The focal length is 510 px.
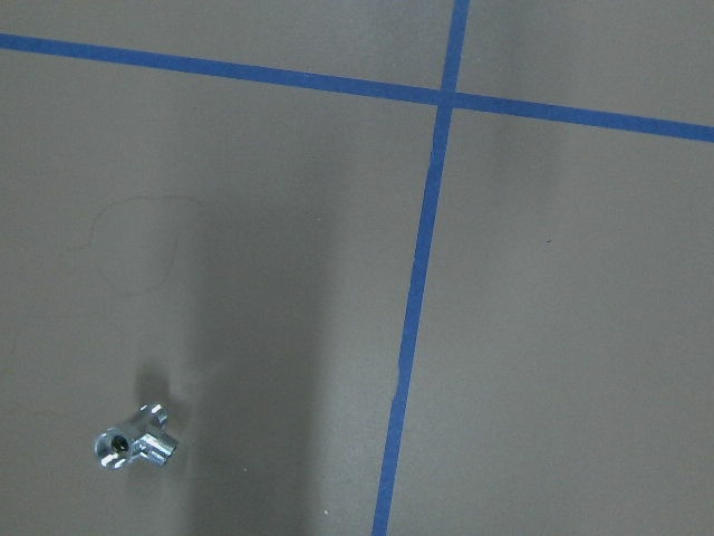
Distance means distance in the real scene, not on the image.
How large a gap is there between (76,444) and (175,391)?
8.4cm

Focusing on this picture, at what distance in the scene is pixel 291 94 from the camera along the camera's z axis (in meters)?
0.349

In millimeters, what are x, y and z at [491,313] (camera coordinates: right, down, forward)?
(91, 32, 349)

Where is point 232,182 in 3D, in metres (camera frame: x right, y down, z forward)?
(-0.086, -0.057, 0.353)

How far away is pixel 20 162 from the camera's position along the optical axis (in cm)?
36.0

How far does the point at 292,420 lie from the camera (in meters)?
0.359

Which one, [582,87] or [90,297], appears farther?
[90,297]

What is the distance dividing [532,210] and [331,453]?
21.6cm

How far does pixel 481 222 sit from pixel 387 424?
0.152 meters

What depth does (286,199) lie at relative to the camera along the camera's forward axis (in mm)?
352

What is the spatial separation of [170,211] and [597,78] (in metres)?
0.301

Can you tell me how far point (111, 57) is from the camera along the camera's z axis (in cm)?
35.4

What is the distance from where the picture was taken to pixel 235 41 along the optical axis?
34.9cm

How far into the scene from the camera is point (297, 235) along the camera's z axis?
1.158ft

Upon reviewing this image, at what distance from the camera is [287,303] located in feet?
1.165

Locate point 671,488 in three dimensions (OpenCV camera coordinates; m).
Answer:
(0.213, 0.151, 0.348)

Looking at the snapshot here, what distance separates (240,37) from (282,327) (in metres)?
0.200

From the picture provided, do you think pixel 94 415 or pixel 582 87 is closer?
pixel 582 87

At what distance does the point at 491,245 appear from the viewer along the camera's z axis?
347 mm

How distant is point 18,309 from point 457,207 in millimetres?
317

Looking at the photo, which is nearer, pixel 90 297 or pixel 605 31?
pixel 605 31
